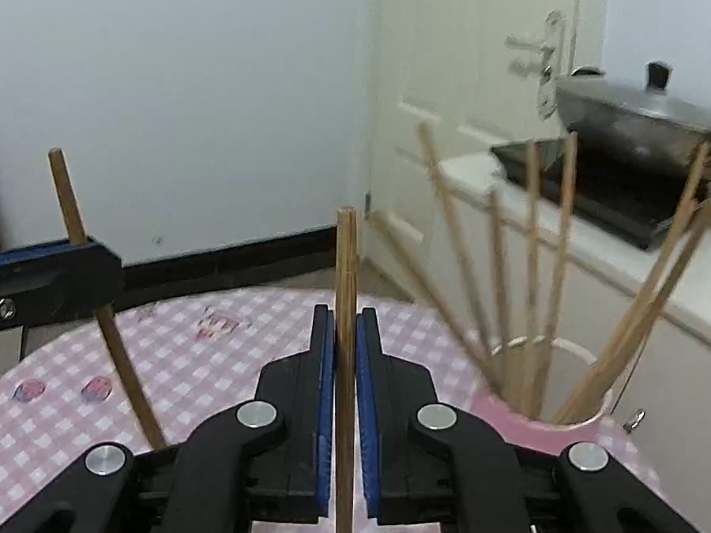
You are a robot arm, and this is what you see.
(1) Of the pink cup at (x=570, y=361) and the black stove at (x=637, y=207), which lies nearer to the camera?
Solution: pink cup
